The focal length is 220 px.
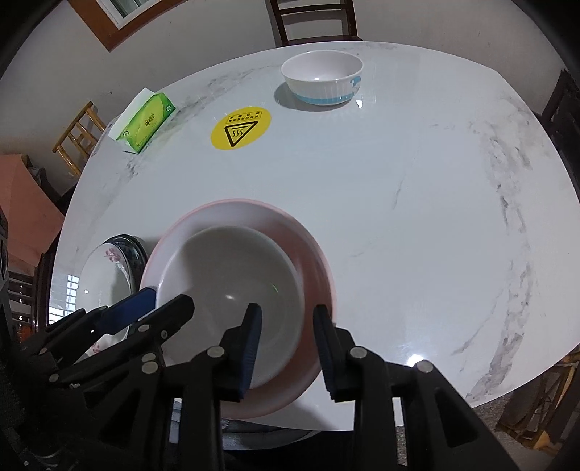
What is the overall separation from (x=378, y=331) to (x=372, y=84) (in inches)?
13.99

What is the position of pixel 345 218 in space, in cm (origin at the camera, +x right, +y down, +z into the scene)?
(5.8, -3.1, 21.5)

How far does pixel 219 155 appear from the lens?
0.917 feet

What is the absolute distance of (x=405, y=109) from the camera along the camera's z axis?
24.1 centimetres

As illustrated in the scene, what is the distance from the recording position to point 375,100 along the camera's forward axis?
256 millimetres

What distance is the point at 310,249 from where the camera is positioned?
5.31 inches

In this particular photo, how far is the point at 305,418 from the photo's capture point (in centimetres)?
16.6

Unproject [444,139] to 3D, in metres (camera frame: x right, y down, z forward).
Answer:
(0.209, -0.147, 0.215)

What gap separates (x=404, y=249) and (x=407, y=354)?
99 mm

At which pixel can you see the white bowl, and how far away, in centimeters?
(225,275), 16.4 centimeters

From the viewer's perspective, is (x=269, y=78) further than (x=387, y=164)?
Yes

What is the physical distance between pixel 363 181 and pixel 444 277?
130 mm

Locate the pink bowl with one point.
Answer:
[254, 207]

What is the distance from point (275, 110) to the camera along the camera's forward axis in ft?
0.939

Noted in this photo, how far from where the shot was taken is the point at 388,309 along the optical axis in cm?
18.1

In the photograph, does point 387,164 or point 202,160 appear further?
point 202,160

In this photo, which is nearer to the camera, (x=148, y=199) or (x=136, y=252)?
(x=136, y=252)

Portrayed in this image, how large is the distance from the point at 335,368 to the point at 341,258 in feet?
0.462

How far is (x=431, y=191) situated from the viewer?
20.1cm
